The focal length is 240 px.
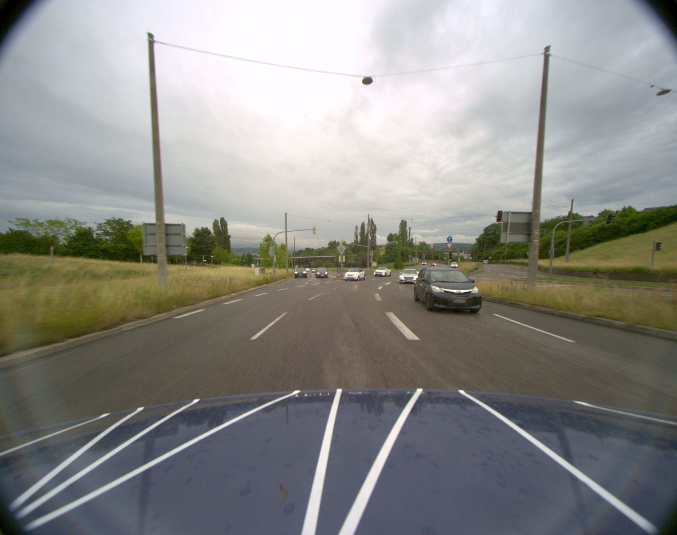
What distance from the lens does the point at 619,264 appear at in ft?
92.1

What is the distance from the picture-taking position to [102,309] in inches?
281

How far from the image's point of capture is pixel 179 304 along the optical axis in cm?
920

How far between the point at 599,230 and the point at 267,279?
6485 centimetres

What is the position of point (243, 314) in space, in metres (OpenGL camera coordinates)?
(-3.58, -1.63, -8.83)

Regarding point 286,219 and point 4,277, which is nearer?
point 4,277

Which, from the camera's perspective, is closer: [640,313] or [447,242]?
[640,313]

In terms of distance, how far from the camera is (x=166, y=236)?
11358mm

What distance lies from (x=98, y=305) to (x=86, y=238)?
66.6m

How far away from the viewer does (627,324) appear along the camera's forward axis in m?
6.36

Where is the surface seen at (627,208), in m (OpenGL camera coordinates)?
(84.92, 18.08, -70.21)

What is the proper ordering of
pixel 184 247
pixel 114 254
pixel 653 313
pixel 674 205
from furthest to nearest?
pixel 114 254
pixel 674 205
pixel 184 247
pixel 653 313

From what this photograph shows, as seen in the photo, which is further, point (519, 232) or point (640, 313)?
point (519, 232)

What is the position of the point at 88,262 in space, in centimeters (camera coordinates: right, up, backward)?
(-2763, 87, -2613)

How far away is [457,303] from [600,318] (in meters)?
3.91

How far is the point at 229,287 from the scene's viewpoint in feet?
47.3

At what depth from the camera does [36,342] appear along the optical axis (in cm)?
481

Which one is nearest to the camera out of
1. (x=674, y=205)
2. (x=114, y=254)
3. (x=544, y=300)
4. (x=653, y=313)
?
(x=653, y=313)

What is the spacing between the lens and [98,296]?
8.88 metres

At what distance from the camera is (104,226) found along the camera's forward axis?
54.5 metres

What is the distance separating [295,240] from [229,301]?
61.8m

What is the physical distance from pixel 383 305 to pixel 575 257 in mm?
51181

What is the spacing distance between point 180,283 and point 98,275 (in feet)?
31.1
